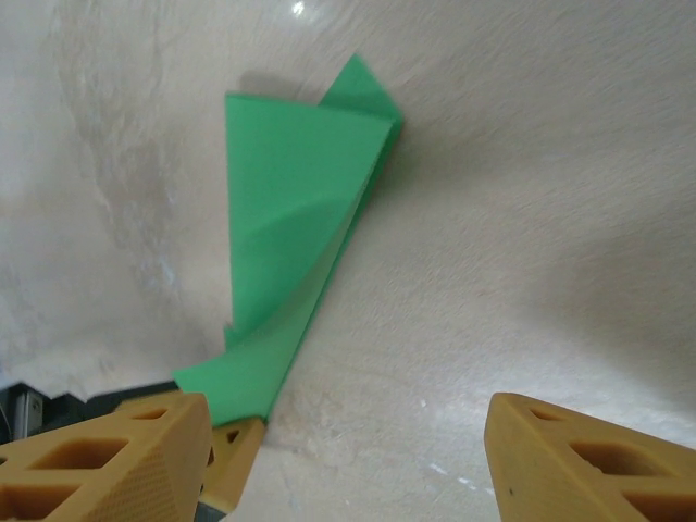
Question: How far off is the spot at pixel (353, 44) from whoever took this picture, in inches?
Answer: Close to 5 inches.

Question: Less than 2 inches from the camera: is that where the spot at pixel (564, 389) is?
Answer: No.

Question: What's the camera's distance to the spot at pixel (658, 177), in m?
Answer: 0.09 metres or so.

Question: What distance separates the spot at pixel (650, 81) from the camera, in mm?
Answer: That's 85 millimetres.

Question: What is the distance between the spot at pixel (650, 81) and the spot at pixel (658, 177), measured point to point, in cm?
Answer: approx 2 centimetres

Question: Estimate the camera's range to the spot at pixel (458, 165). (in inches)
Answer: That's 4 inches.

